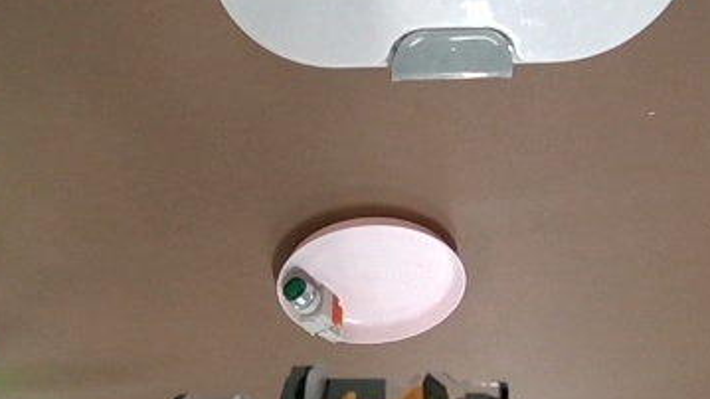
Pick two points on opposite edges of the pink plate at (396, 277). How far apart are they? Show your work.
True size ≈ 18.2 cm
Edge pixels: (277, 280), (465, 280)
Size in the image = 465 - 277 = 188 px
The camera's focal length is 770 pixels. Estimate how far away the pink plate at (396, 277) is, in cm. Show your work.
Depth = focal length * true size / size in the image = 770 * 18.2 / 188 = 74.5 cm
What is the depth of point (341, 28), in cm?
38.5
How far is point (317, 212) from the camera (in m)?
0.692
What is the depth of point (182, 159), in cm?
63.7
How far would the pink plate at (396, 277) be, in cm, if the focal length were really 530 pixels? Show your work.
Depth = focal length * true size / size in the image = 530 * 18.2 / 188 = 51.3 cm
